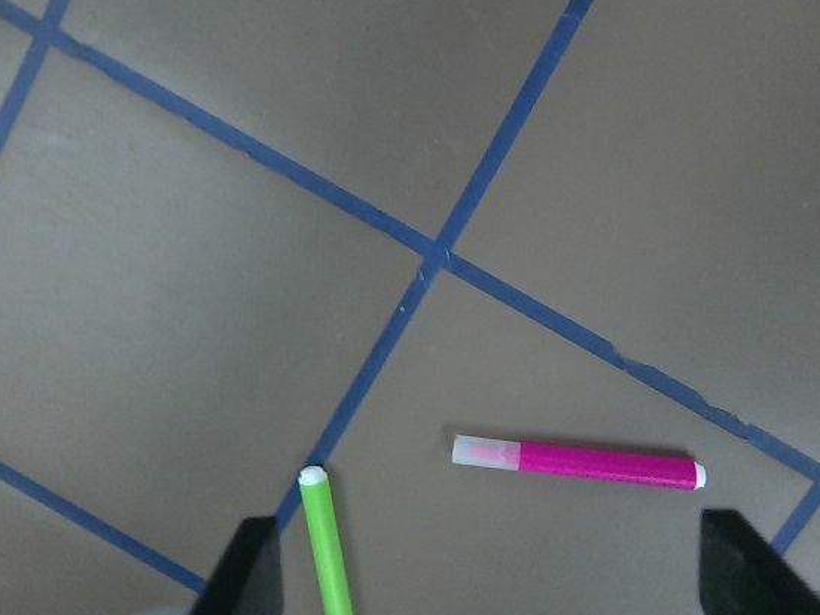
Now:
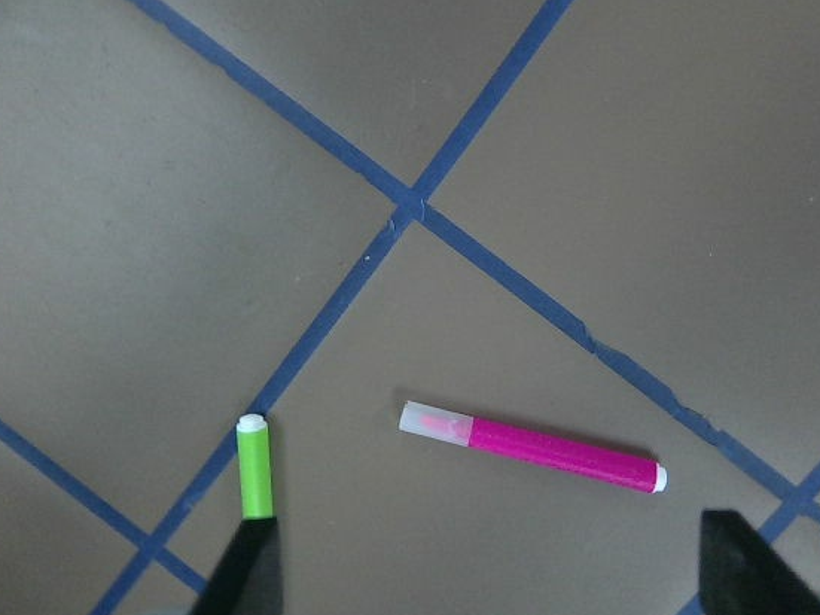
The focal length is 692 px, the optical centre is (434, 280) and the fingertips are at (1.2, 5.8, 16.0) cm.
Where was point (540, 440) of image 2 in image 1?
[585, 455]
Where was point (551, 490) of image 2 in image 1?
[599, 500]
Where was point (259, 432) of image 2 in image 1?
[321, 483]
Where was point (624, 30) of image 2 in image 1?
[616, 73]
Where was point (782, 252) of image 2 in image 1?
[785, 256]
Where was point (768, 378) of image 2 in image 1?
[787, 371]
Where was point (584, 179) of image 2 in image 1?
[595, 212]
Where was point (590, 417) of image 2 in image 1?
[627, 428]
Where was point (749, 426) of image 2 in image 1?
[774, 417]
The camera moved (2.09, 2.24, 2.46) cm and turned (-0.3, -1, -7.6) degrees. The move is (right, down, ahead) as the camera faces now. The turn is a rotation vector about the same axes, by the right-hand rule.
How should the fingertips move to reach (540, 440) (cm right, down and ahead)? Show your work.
In image 1: (585, 455)
Lens distortion: small
Corrected for the turn = (585, 455) rotated by (0.3, 1, 7.6) degrees = (573, 471)
Disparity in x = 573 - 540 = 33 px
Pixels from centre = 573 - 434 = 139 px
Depth = (focal length · move right - pixels from centre · move ahead) / disparity = (692 · 2.09 - 139 · 2.46) / 33 = (1446.28 - 341.94) / 33 = 1104.34 / 33 = 33.5 cm
Right of the camera = (x - centre x) · depth / focal length = (540 - 434) · 33.5 / 692 = 5.1 cm
Down from the camera = (y - centre y) · depth / focal length = (440 - 280) · 33.5 / 692 = 7.7 cm
From the fingertips = (right, down, depth) - fingertips = (5.1, 7.7, 33.5) - (1.2, 5.8, 16.0) = (3.9, 1.9, 17.5) cm
Would closing now pinch that exact spot? no
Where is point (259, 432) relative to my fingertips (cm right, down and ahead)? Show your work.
In image 1: (321, 483)
Lens distortion: small
Corrected for the turn = (321, 483) rotated by (0.3, 1, 7.6) degrees = (308, 463)
Disparity in x = 308 - 259 = 49 px
Pixels from centre = 308 - 434 = -126 px
Depth = (focal length · move right - pixels from centre · move ahead) / disparity = (692 · 2.09 - (-126) · 2.46) / 49 = (1446.28 - (-309.96)) / 49 = 1756.24 / 49 = 35.8 cm
Right of the camera = (x - centre x) · depth / focal length = (259 - 434) · 35.8 / 692 = -9.1 cm
Down from the camera = (y - centre y) · depth / focal length = (432 - 280) · 35.8 / 692 = 7.9 cm
From the fingertips = (right, down, depth) - fingertips = (-9.1, 7.9, 35.8) - (1.2, 5.8, 16.0) = (-10.3, 2.1, 19.8) cm
Would closing now pinch that exact spot? no
